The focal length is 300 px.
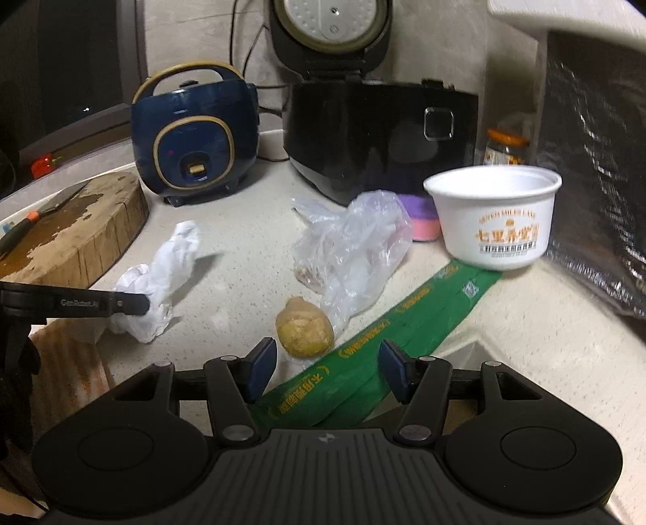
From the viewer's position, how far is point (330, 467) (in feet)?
0.16

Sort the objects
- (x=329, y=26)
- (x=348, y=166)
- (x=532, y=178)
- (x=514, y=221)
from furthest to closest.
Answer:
(x=329, y=26) → (x=348, y=166) → (x=532, y=178) → (x=514, y=221)

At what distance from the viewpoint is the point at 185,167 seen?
0.38 meters

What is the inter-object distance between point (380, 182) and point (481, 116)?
0.29m

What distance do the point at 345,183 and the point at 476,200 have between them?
18.8cm

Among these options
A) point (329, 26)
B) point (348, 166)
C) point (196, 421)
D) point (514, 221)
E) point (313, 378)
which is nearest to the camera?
point (196, 421)

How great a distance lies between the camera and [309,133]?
0.39 metres

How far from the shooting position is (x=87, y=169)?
48.5 cm

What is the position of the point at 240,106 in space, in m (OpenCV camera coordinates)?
(-0.130, -0.253, 0.391)

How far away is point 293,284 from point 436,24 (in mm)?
595

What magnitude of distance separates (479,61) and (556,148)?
0.30 metres

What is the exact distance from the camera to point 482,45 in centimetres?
36.6

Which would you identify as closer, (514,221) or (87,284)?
(514,221)

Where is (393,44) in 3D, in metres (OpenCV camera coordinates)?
(0.160, -0.551, 0.558)

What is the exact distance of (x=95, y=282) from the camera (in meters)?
0.29

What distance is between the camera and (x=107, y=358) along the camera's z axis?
201 mm

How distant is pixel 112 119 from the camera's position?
511mm

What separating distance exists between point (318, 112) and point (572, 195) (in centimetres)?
32.0

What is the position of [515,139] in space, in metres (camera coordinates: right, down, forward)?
(0.272, -0.193, 0.340)

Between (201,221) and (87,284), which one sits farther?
(201,221)

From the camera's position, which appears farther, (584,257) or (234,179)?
(234,179)

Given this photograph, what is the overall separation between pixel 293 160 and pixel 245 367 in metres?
0.44

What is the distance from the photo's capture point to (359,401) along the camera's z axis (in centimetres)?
16.9
